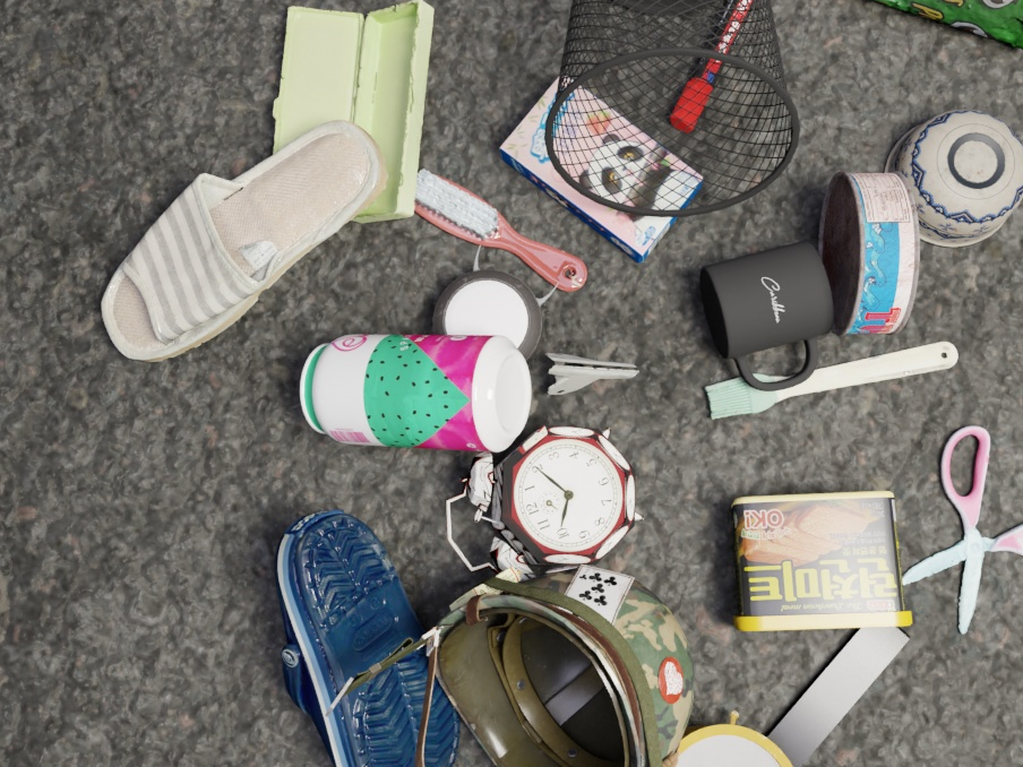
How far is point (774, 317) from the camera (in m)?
0.81
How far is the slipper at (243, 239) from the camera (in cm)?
84.3
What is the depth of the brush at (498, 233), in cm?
87.6
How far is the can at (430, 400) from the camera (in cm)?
80.7
